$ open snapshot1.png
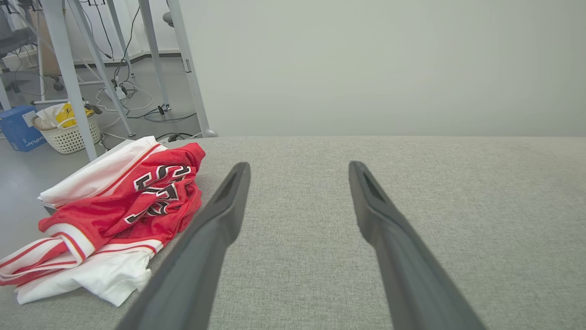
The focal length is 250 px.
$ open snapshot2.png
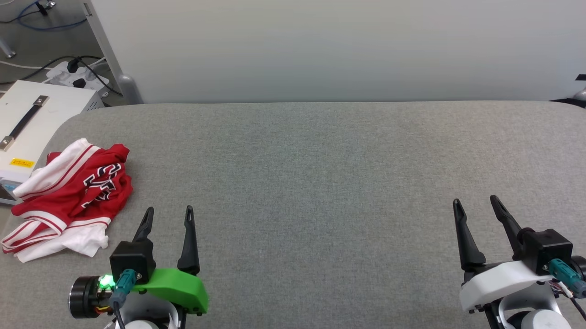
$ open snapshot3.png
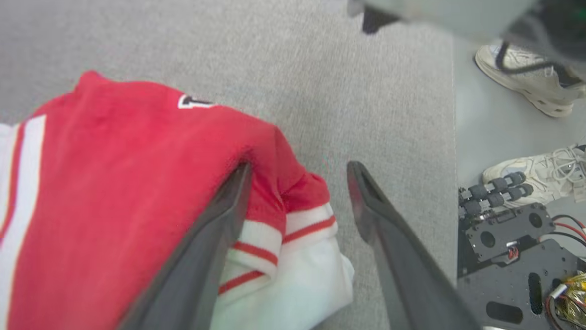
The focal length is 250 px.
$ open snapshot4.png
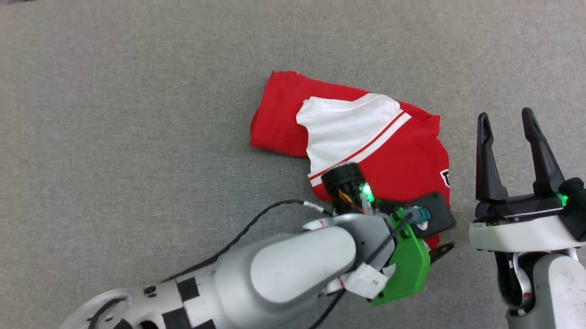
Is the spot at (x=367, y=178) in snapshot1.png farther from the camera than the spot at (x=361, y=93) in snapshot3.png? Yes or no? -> No
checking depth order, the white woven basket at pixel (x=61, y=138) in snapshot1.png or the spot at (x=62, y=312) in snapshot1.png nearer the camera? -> spot at (x=62, y=312) in snapshot1.png
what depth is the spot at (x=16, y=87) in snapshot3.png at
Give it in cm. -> 15.8
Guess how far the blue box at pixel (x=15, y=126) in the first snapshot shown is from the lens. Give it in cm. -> 110.0
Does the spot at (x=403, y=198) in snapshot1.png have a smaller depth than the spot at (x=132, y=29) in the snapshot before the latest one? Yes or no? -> No
